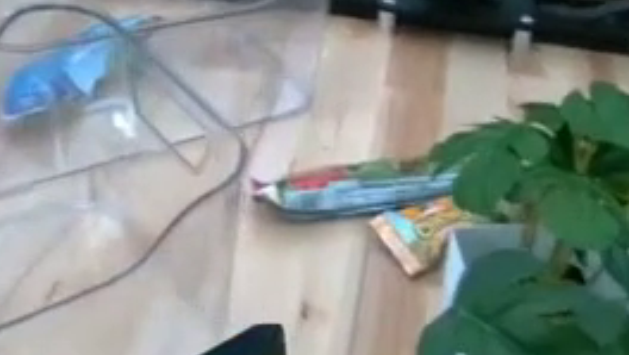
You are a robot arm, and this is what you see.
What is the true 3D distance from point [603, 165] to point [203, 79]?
273 mm
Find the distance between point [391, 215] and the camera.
417 mm
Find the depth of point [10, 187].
441 mm
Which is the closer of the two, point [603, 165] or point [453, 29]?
point [603, 165]
